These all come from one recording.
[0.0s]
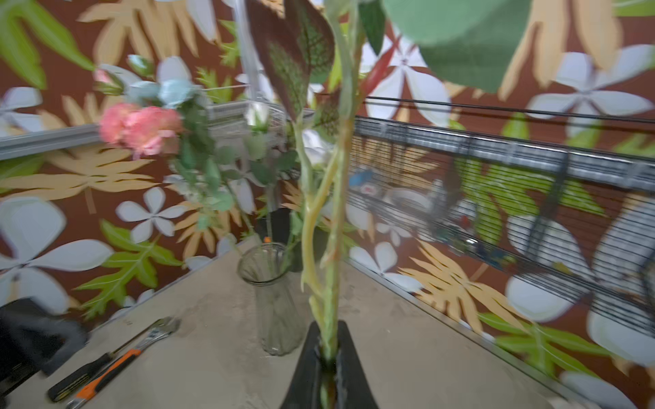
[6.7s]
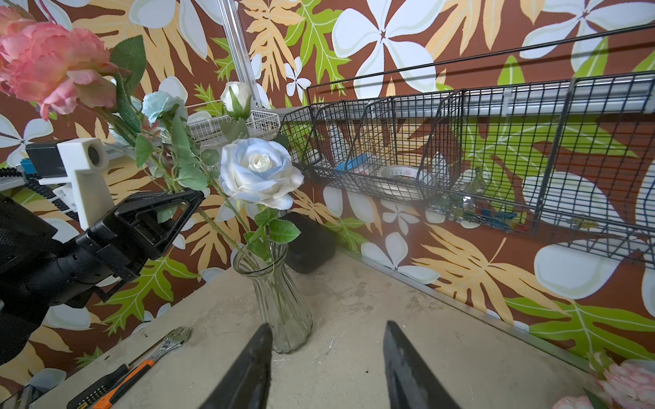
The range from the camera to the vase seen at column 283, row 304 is four hundred twenty-one millimetres.
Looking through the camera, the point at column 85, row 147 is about two hundred twenty-three millimetres away.
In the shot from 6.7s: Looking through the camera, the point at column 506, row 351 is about four hundred one millimetres away.
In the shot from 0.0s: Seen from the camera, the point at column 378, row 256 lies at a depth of six hundred fifty-six millimetres.
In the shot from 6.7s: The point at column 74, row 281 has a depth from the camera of two hundred fifty-five millimetres.
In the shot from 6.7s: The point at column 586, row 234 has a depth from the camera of three hundred twenty-four millimetres.
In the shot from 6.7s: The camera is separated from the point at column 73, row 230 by five hundred twelve millimetres.
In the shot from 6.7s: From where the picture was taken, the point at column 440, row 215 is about four hundred sixty-nine millimetres away.
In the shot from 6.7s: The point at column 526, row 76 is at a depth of two hundred ninety-four millimetres.
